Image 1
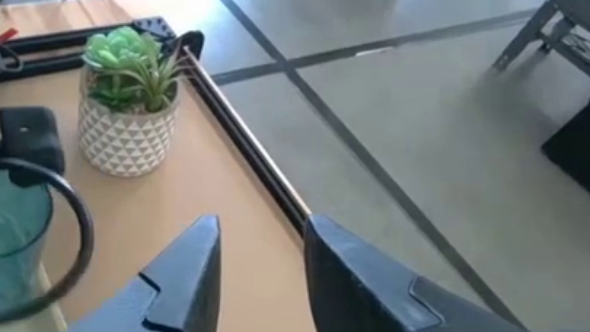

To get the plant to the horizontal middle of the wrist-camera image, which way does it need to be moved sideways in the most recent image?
Right.
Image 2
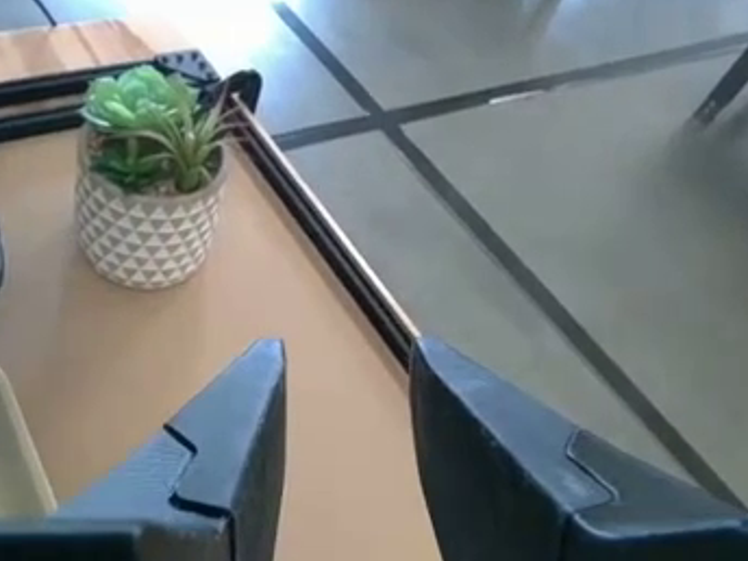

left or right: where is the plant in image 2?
Left.
